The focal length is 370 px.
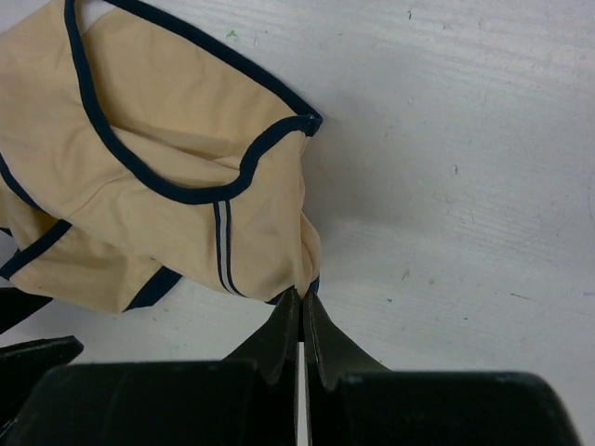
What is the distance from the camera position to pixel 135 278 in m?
0.244

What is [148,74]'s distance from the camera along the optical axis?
0.651 ft

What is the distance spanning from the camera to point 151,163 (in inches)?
7.93

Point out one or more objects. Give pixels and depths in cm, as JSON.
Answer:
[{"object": "underwear", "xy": [139, 158], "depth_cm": 20.2}]

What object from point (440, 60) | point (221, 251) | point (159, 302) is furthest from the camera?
point (159, 302)

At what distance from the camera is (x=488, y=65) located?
16.3 centimetres

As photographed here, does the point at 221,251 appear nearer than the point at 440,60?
No

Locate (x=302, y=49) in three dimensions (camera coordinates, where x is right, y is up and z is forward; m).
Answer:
(-0.001, 0.087, 0.177)

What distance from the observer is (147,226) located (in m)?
0.209

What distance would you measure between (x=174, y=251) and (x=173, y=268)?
0.50 inches

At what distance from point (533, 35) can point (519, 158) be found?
2.09 inches

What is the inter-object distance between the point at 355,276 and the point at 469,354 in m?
0.087

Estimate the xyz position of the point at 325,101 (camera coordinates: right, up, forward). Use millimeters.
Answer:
(11, 64, 184)

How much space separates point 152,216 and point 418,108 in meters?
0.154

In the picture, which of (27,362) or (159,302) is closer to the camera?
(27,362)

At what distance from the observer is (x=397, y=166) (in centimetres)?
18.9

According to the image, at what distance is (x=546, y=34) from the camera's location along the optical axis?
154mm

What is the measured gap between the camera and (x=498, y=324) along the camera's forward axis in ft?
0.696
